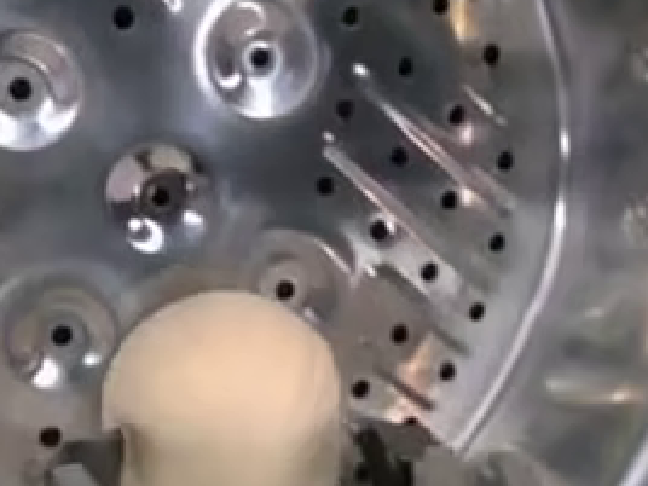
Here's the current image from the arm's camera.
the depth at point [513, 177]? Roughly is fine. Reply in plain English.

The distance from the camera to point [513, 177] is 0.27 m.

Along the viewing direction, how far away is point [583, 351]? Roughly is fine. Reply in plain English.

From where the picture was taken, point [583, 351] is about 0.26 m away.

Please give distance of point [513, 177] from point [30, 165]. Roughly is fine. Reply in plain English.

The straight-line distance between point [513, 177] and point [30, 165] is 0.16 m.

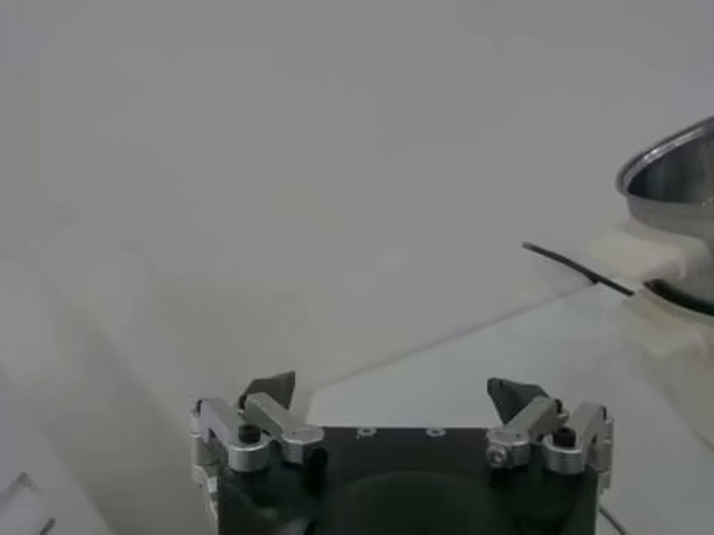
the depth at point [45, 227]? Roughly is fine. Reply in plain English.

The distance from the camera to point [45, 227] is 0.66 m.

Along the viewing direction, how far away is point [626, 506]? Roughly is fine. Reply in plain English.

From where the picture was taken, point [626, 506] is about 0.36 m away.

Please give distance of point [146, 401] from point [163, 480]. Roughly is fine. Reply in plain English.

The straight-line distance between point [146, 401] and point [163, 480] is 0.15 m.

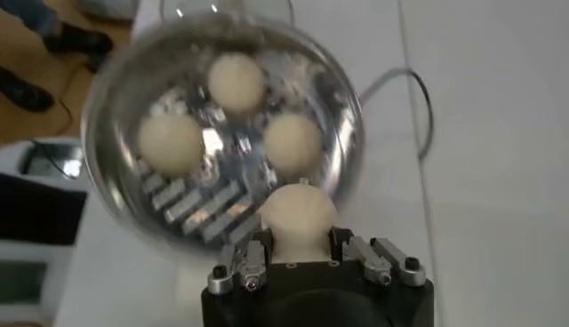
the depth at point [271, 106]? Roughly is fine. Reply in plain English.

The distance from the camera to point [271, 106] is 0.40 m.

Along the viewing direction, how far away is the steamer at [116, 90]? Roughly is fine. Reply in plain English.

From where the picture was taken, the steamer at [116, 90] is about 0.33 m away.

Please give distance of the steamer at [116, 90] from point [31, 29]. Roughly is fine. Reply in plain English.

The straight-line distance between the steamer at [116, 90] and point [31, 29] is 1.50 m.

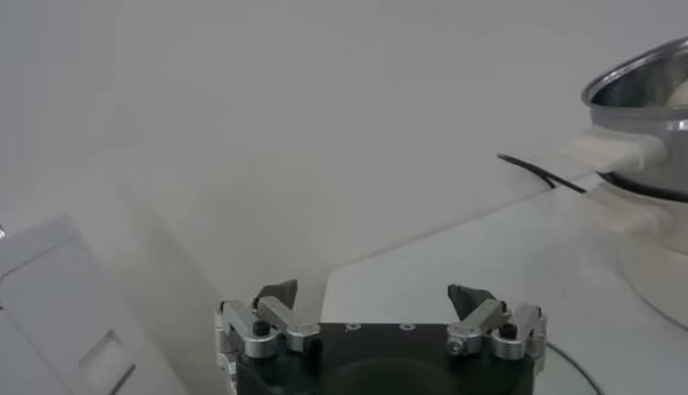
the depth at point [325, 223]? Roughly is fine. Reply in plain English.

The distance from the camera to point [325, 223] is 0.71 m.

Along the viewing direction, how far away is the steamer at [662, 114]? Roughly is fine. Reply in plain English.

From where the picture was taken, the steamer at [662, 114] is about 0.26 m away.

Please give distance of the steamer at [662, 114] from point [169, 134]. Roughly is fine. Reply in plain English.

The straight-line distance between the steamer at [662, 114] and point [169, 134] is 0.67 m.

